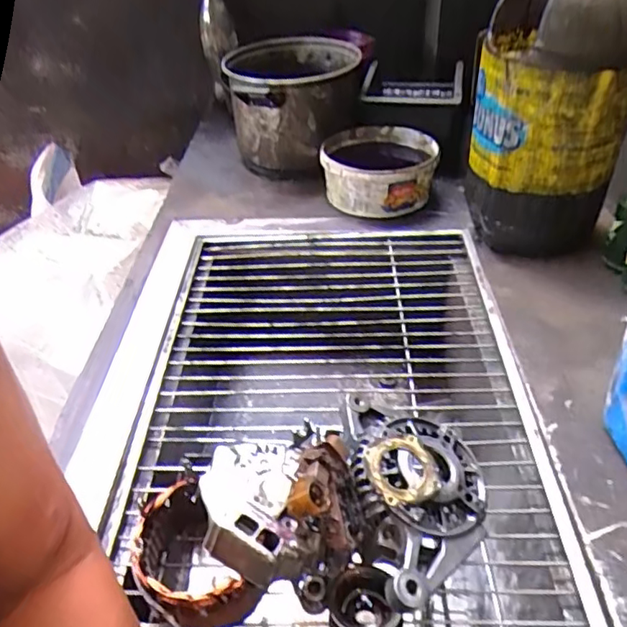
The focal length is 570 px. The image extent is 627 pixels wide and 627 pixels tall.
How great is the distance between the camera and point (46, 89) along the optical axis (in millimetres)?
1417

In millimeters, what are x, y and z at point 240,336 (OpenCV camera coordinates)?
(-95, 30, 741)

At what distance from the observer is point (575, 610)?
18.97 inches

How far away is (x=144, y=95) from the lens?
1.417m

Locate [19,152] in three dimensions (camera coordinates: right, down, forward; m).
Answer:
(-0.750, -0.410, 1.452)

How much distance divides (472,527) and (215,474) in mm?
213

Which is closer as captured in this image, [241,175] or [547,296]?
[547,296]

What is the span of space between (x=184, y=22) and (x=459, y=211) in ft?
2.632

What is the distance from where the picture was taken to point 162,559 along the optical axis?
52.4cm

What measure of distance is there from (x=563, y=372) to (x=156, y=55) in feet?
3.888

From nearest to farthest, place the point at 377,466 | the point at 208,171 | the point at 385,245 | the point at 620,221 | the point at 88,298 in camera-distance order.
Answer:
1. the point at 377,466
2. the point at 620,221
3. the point at 385,245
4. the point at 88,298
5. the point at 208,171

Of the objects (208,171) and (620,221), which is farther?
(208,171)

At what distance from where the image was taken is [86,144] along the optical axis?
145.1 centimetres

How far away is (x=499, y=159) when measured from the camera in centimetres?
72.9

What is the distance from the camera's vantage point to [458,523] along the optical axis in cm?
45.7

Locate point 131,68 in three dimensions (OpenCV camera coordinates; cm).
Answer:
(-44.5, -59.8, 138.9)

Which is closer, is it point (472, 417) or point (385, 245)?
point (472, 417)

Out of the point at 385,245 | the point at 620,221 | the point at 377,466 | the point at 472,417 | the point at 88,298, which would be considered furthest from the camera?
the point at 88,298

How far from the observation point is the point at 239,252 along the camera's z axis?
87.7 centimetres

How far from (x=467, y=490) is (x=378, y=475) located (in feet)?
0.252

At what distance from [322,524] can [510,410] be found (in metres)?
0.283

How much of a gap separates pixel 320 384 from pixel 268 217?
36.6 centimetres

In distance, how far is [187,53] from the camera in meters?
1.315
